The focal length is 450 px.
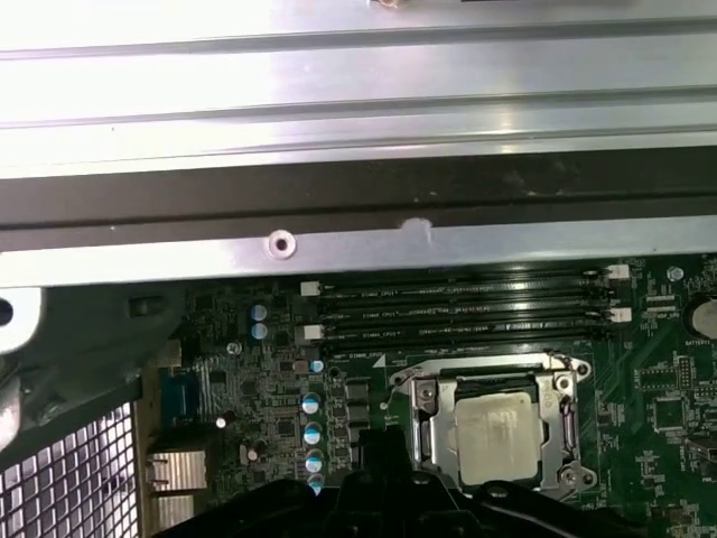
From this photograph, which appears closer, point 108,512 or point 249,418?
point 108,512

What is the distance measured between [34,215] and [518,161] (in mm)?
82

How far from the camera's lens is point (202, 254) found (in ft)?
0.246

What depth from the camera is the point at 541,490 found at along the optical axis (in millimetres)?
220

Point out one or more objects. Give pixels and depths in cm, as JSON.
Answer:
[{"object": "cpu", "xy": [497, 439], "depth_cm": 21.7}, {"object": "cover", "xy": [445, 432], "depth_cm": 21.7}]

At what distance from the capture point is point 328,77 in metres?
0.249

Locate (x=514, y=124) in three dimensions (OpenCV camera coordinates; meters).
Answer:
(0.091, -0.085, 0.254)

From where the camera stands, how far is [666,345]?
8.97 inches

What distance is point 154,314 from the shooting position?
0.491 feet

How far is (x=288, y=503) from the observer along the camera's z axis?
9.9 cm

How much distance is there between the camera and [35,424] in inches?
4.13

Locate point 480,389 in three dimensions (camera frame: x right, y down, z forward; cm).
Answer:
(6.1, 5.7, 22.0)

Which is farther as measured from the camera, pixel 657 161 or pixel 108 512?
pixel 108 512

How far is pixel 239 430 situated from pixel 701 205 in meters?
0.208

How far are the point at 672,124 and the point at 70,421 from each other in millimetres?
328

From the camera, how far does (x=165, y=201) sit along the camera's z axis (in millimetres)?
74

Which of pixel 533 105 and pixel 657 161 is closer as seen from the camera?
pixel 657 161

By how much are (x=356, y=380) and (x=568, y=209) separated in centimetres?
16.4
